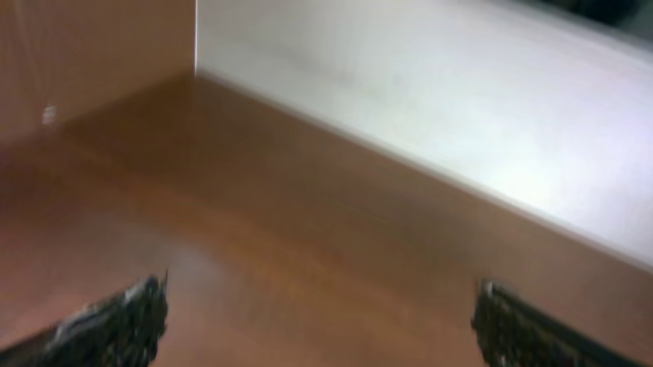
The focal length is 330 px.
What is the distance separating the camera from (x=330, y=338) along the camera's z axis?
1.396ft

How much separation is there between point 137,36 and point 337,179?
0.50 m

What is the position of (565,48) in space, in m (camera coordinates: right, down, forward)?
(0.454, -0.259, 0.624)

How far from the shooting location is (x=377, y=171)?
2.495ft

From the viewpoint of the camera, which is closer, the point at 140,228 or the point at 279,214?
the point at 140,228

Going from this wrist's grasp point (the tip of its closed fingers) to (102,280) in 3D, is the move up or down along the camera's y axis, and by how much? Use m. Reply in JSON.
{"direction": "down", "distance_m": 0.083}

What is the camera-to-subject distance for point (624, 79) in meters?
0.62

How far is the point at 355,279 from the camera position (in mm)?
510

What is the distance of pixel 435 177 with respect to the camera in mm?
819

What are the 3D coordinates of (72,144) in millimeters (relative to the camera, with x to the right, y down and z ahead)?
(-425, -67, 548)

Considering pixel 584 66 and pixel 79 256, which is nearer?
pixel 79 256

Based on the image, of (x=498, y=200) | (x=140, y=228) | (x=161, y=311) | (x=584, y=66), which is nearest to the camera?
(x=161, y=311)

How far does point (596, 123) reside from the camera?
673mm

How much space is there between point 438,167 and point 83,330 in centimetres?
83.5

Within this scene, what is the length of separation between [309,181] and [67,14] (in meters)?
0.49

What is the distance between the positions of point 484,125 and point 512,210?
23.1 cm

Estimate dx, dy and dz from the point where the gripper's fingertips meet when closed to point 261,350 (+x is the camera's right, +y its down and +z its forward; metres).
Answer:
(-0.076, 0.163, 0.294)

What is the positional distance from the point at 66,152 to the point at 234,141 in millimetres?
280

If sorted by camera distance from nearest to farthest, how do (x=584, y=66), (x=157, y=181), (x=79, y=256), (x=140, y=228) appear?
1. (x=79, y=256)
2. (x=140, y=228)
3. (x=157, y=181)
4. (x=584, y=66)

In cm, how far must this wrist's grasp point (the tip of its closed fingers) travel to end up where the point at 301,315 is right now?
37.2

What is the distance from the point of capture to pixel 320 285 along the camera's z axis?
1.581 feet

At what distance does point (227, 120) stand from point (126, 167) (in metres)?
0.25

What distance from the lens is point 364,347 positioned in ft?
1.41

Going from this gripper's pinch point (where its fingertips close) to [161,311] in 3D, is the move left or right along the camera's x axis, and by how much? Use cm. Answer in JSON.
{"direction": "left", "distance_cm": 4.6}

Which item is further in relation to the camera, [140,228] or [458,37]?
[458,37]

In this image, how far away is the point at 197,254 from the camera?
1.512 ft

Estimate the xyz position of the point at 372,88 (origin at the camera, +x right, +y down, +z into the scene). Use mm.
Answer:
(107, -225, 775)
